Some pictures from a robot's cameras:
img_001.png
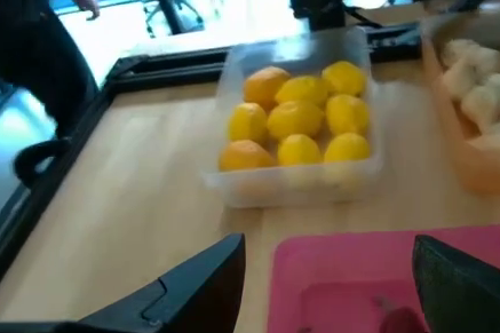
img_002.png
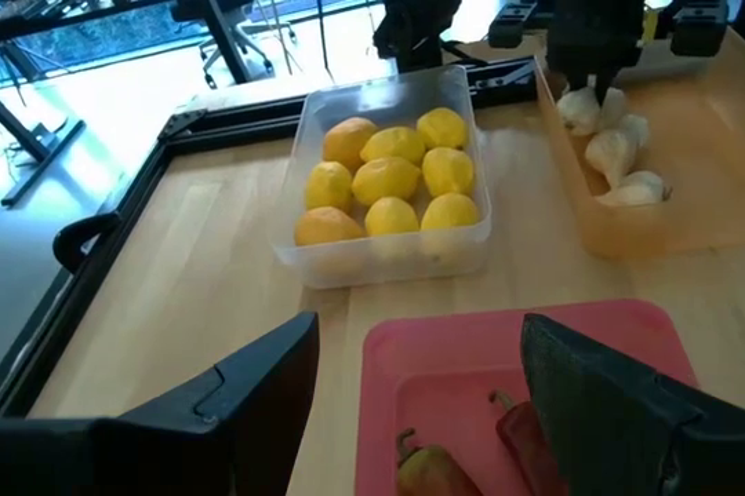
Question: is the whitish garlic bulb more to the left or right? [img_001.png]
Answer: right

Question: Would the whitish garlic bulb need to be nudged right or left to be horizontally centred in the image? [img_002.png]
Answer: left

